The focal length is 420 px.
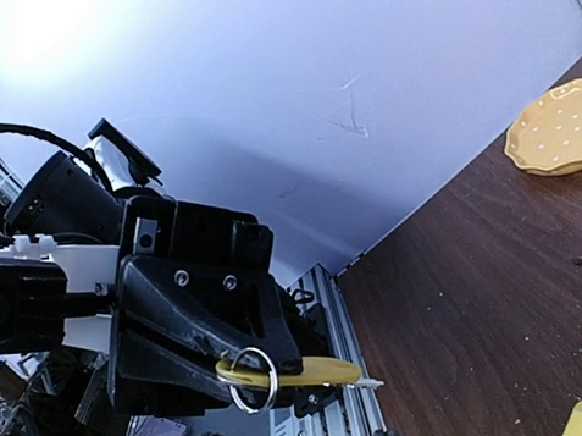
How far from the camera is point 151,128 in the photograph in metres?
0.64

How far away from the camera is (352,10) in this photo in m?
0.59

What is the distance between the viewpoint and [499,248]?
0.44 meters

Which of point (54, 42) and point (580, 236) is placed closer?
point (580, 236)

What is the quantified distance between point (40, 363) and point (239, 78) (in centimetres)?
353.9

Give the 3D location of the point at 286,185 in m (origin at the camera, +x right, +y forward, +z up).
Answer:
(-0.008, 0.693, 0.055)

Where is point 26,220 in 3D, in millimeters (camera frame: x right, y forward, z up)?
(-152, 206, -1)

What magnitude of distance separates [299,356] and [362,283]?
499mm

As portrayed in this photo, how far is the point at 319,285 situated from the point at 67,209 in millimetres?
522

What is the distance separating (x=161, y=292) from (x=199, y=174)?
0.56 metres

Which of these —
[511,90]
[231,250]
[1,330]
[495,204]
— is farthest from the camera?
[511,90]

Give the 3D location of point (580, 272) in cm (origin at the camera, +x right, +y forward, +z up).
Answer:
(27.8, 32.9, -5.1)

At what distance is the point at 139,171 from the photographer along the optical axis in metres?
0.52

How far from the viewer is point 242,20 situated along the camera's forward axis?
1.936ft

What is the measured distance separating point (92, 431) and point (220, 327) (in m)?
2.45

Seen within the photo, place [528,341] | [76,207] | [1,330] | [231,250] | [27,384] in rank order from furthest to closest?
[27,384] → [528,341] → [76,207] → [231,250] → [1,330]

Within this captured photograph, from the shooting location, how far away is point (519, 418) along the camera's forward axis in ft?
0.92

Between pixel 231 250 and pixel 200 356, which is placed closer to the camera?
pixel 200 356

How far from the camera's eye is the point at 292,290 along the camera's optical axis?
2.456ft

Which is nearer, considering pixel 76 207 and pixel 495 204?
pixel 76 207

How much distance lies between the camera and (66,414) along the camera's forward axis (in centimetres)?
185.4

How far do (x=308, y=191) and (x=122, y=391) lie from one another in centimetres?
56.4

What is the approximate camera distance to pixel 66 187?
0.699 ft
